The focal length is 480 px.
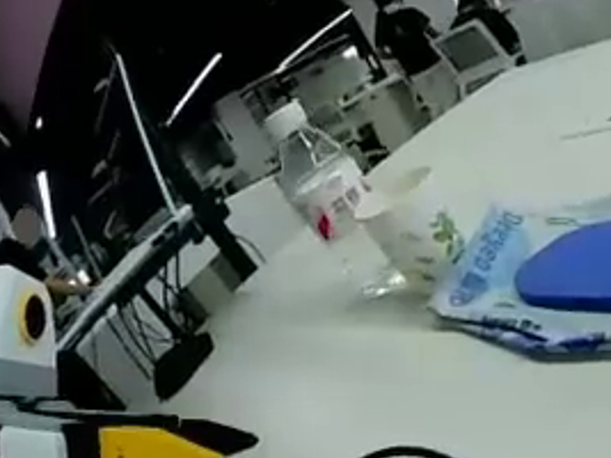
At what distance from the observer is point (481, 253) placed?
0.314 meters

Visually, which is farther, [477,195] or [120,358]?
[120,358]

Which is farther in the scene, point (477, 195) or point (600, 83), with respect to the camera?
point (600, 83)

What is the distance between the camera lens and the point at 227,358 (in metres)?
0.531

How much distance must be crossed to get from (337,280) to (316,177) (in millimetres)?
162

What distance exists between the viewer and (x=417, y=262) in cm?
33.5

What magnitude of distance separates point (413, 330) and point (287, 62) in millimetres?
5360

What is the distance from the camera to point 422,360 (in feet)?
0.945

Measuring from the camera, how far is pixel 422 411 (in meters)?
0.247

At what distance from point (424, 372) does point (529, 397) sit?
82 mm

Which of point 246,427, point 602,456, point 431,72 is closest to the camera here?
point 602,456

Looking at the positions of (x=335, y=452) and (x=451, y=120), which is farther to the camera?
(x=451, y=120)

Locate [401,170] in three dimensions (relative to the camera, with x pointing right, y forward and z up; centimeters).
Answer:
(15.4, 77.5, 9.6)

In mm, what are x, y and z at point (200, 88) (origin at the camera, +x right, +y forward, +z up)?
(-1311, 5388, 1607)

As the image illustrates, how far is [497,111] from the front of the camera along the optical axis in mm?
767

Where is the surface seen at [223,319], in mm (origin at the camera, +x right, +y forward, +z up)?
(-122, 678, -123)

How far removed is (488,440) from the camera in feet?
0.644

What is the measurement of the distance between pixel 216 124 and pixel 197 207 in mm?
4903

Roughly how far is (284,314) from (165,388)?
182mm

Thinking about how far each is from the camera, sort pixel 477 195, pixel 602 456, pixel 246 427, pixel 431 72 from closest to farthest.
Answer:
pixel 602 456, pixel 246 427, pixel 477 195, pixel 431 72

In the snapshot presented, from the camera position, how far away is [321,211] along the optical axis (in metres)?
0.389

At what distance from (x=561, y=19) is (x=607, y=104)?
66.8 cm

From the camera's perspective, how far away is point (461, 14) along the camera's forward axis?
287.5cm
